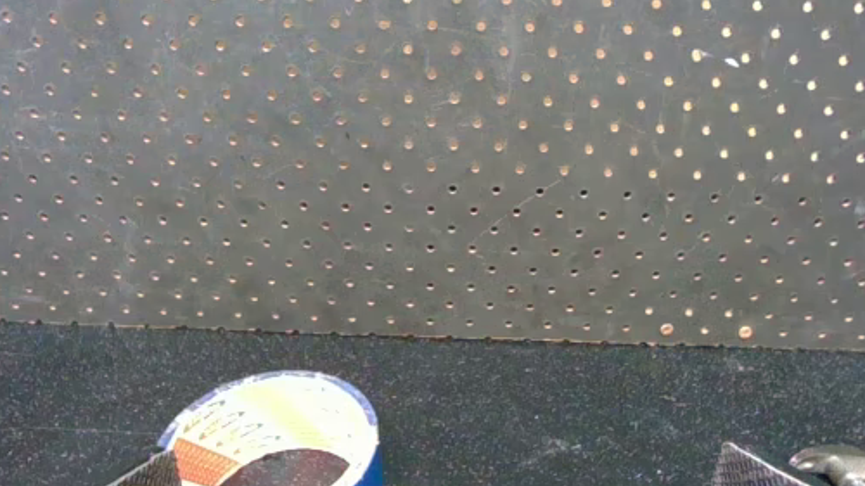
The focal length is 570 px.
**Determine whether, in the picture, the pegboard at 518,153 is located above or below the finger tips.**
Above

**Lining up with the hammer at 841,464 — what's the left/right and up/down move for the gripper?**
Right: 7.7 in and down: 5.5 in

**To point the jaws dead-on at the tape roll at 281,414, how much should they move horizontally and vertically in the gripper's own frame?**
Left: 3.4 in and down: 4.7 in

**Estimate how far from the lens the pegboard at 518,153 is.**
Approximately 12.8 in

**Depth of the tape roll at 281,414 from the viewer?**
Approximately 11.1 in

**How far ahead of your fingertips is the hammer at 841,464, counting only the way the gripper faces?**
Approximately 5.3 in

